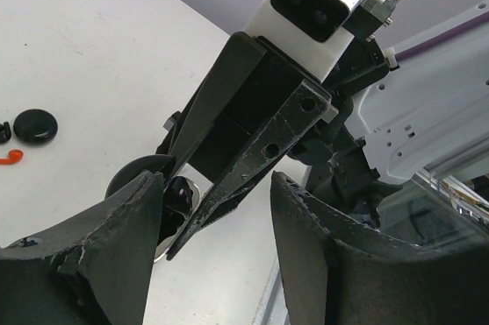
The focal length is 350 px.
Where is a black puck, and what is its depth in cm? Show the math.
Position in the image: (34, 125)
Edges: (35, 109), (35, 144)
Span in pixels = 144 - 109 = 35 px
Actual span ≈ 4.5 cm
Distance = focal length * actual span / span in pixels = 350 * 4.5 / 35 = 45.0 cm
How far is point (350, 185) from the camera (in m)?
0.461
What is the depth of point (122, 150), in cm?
46.9
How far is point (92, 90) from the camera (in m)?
0.504
